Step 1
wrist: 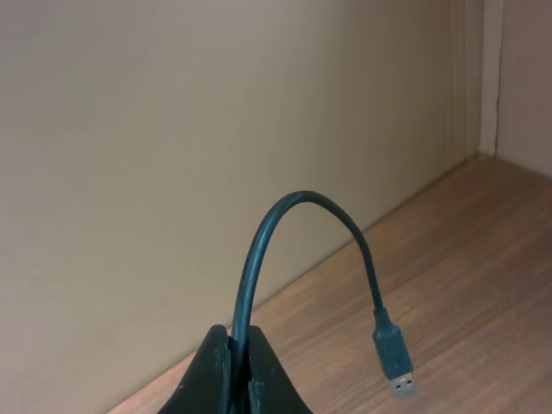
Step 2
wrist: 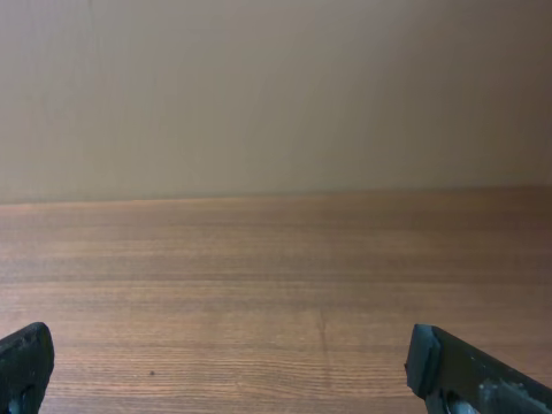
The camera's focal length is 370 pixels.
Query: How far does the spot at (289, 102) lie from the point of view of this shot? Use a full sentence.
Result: The spot at (289, 102) lies at roughly 58.2 cm from the camera.
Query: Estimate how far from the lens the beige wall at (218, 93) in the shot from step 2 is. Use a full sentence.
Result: The camera depth at the beige wall at (218, 93) in the shot from step 2 is 56.7 cm.
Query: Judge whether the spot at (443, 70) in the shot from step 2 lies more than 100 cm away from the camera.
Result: No.
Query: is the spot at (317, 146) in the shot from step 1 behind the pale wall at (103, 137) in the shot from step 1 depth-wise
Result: Yes.
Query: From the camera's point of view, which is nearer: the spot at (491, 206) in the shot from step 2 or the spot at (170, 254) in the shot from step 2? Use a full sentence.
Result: Between the spot at (491, 206) in the shot from step 2 and the spot at (170, 254) in the shot from step 2, the lens is nearest to the spot at (170, 254) in the shot from step 2.
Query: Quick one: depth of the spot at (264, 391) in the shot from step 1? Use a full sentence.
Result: Seen from the camera, the spot at (264, 391) in the shot from step 1 lies at a depth of 6.1 cm.
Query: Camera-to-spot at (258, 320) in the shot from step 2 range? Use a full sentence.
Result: The spot at (258, 320) in the shot from step 2 has a depth from the camera of 36.8 cm.
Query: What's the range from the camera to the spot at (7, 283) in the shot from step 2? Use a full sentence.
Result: The camera depth at the spot at (7, 283) in the shot from step 2 is 41.2 cm.
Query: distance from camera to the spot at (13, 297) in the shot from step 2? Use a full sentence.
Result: From where the picture was taken, the spot at (13, 297) in the shot from step 2 is about 39.1 cm away.
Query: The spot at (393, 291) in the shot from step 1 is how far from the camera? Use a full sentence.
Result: The spot at (393, 291) in the shot from step 1 lies at roughly 64.3 cm from the camera.
